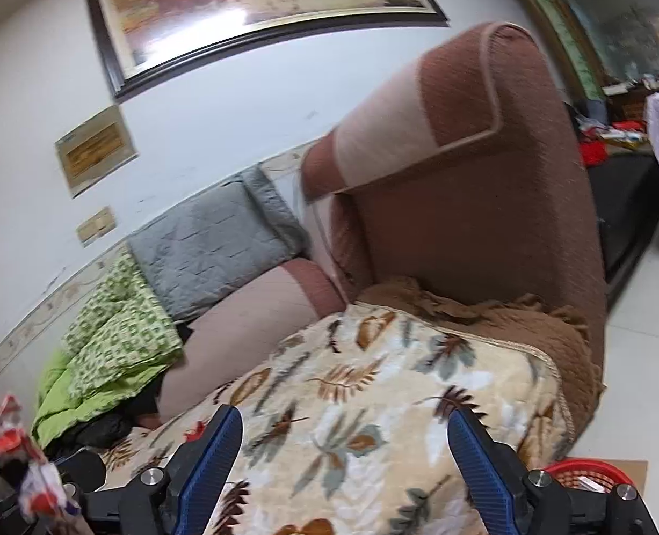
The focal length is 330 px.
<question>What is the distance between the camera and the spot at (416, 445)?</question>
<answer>approx. 37.9 cm</answer>
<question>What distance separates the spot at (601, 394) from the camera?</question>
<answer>approx. 41.7 cm</answer>
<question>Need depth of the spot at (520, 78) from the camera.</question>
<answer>approx. 40.3 cm</answer>
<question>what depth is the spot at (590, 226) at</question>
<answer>approx. 48.0 cm</answer>
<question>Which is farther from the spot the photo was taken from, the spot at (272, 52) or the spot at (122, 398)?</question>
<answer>the spot at (272, 52)</answer>
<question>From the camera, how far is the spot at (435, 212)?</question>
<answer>approx. 71.8 cm</answer>
